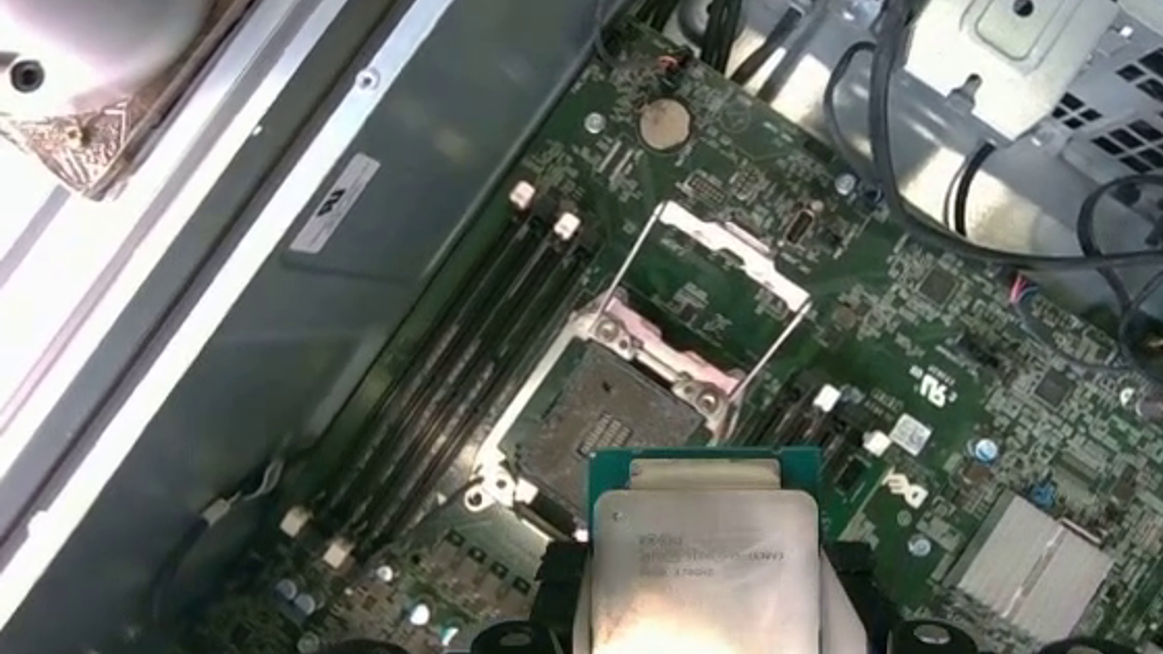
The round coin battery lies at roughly thirteen inches from the camera.
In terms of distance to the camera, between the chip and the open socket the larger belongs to the open socket.
